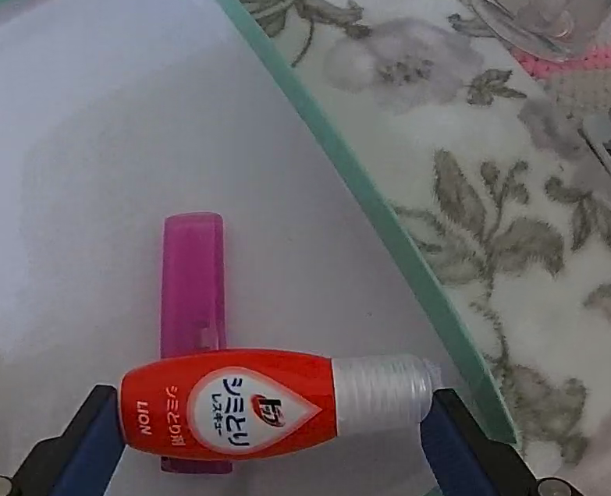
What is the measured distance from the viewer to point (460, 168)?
17.8cm

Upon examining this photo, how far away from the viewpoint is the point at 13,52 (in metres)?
0.203

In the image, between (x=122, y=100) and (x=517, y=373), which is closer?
(x=517, y=373)

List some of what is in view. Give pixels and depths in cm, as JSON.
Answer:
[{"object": "orange-and-white plastic bottle", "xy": [261, 408], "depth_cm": 10.4}]

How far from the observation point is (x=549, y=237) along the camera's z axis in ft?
0.546

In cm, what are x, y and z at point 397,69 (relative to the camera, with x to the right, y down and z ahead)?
(4.1, -7.8, 19.9)

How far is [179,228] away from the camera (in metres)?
0.151

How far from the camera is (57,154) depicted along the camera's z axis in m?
0.175

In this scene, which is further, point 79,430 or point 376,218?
point 376,218

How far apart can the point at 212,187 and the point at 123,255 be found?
40mm

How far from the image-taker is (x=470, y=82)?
199 millimetres

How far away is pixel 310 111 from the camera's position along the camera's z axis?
0.154 meters

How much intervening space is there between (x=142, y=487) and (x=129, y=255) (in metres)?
0.078

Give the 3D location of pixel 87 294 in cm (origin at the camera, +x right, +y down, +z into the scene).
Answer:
(-7.4, 1.6, 15.1)

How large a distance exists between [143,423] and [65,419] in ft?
0.167

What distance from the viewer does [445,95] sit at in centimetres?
19.4
